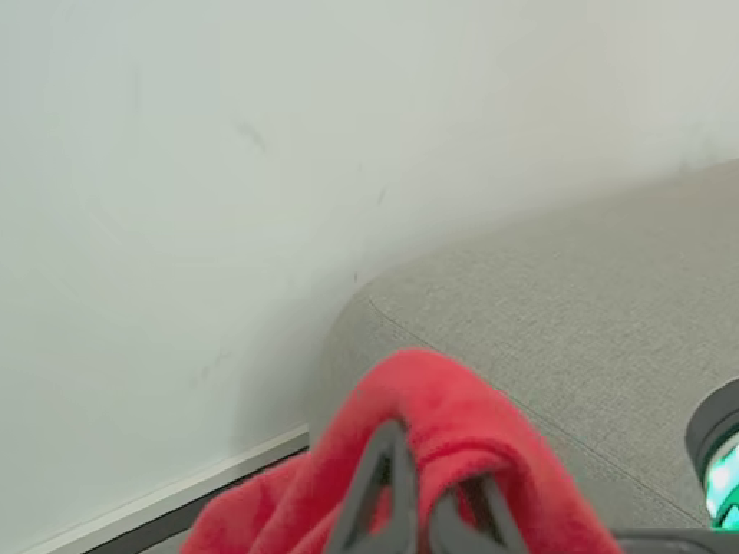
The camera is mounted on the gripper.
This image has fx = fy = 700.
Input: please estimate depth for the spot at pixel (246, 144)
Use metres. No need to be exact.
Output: Around 0.67 metres.
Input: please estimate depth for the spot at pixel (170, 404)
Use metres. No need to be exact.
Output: Around 0.71 metres.
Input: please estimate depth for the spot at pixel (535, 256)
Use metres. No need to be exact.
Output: Around 0.70 metres.
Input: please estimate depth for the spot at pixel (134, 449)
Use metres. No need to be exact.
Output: Around 0.71 metres.
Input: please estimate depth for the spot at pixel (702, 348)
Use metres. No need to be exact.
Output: Around 0.56 metres.
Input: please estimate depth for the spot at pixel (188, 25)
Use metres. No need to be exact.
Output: Around 0.60 metres.
